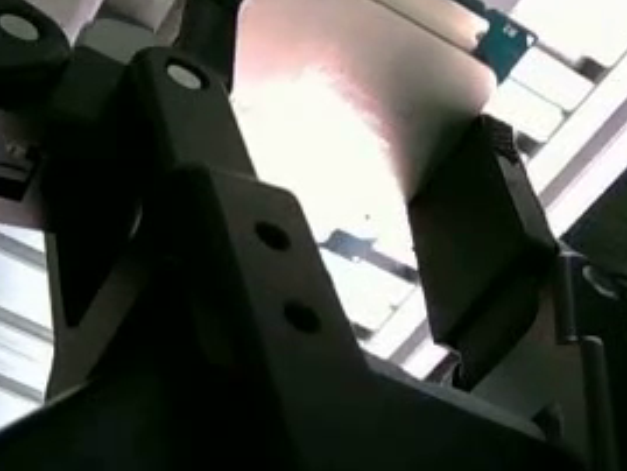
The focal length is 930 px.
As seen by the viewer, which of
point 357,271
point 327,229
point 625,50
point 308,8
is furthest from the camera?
point 357,271

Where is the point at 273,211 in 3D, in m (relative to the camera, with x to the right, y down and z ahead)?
(-0.004, -0.003, 0.092)

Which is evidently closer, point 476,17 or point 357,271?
point 476,17

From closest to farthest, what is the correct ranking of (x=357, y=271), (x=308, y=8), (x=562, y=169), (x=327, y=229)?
(x=308, y=8) → (x=327, y=229) → (x=562, y=169) → (x=357, y=271)

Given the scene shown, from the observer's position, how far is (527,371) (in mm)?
113

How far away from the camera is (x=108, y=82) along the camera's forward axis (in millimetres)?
113

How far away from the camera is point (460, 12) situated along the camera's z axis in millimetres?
154

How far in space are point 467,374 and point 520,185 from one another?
31 millimetres

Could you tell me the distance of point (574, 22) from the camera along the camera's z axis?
1.129 ft

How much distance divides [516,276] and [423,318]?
0.298 m

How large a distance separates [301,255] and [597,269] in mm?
56

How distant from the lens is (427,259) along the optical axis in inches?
5.99

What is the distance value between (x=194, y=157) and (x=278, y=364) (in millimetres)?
31

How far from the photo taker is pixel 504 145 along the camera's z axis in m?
0.149

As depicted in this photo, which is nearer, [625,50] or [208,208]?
[208,208]

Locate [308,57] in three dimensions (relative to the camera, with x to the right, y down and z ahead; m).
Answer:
(-0.001, -0.028, 0.144)

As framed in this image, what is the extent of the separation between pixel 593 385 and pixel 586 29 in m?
0.275

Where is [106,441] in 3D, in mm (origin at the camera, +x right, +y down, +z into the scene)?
(-16, 15, 70)

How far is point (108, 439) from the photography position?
7.0cm

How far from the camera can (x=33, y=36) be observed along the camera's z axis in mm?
106

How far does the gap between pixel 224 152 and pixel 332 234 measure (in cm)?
6.5

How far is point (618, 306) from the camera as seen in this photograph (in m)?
0.121

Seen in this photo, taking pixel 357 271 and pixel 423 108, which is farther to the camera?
pixel 357 271
